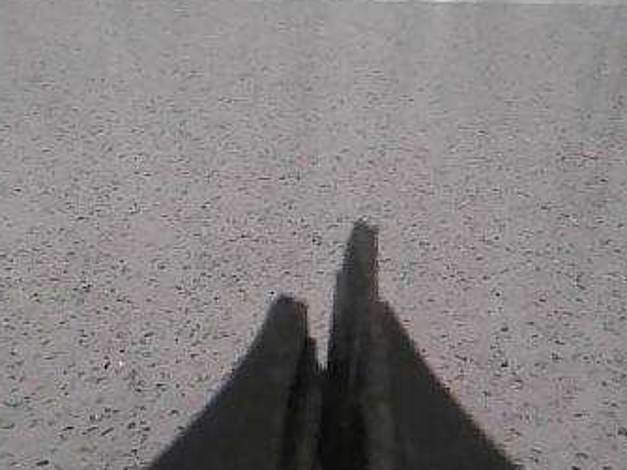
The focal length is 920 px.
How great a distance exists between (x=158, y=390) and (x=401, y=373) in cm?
18.3

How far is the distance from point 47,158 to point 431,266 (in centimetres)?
19.6

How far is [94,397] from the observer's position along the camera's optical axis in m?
0.268

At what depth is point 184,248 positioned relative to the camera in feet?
1.143

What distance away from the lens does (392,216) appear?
1.225ft

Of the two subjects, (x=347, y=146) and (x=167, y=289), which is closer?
(x=167, y=289)

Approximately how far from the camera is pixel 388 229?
361mm

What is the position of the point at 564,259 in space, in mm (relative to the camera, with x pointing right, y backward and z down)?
(93, -340, 9)

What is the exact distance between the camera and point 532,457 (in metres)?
0.245

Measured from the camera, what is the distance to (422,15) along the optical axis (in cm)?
68.9

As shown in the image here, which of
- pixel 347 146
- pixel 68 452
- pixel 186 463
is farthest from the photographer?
pixel 347 146

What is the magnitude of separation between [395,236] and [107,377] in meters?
0.129

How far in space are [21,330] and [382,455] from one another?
237 millimetres

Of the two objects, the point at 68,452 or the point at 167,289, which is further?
the point at 167,289

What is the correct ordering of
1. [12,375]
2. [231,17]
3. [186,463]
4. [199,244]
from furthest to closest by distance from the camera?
[231,17] > [199,244] > [12,375] > [186,463]

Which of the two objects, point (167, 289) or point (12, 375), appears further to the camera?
point (167, 289)

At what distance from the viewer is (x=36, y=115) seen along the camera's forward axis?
18.90 inches

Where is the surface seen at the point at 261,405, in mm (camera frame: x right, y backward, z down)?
(-5, -94, 17)

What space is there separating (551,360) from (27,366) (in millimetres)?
158

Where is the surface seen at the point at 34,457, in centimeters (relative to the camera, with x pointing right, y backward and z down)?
(-7.2, -24.6, 5.7)

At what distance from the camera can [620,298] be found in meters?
0.315

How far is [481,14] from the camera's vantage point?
2.285 ft

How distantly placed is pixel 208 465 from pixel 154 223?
0.956 feet
